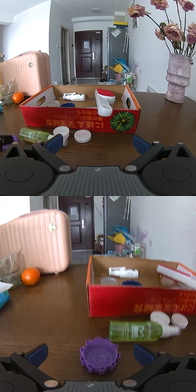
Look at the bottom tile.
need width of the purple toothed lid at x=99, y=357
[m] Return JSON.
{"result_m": 0.053}
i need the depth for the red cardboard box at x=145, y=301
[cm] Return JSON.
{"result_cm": 23.9}
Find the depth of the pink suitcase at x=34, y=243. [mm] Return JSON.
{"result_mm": 386}
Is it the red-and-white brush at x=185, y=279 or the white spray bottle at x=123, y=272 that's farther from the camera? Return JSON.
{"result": "white spray bottle"}
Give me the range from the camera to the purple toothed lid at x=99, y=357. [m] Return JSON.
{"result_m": 0.181}
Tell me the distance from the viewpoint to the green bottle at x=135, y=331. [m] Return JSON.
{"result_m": 0.197}
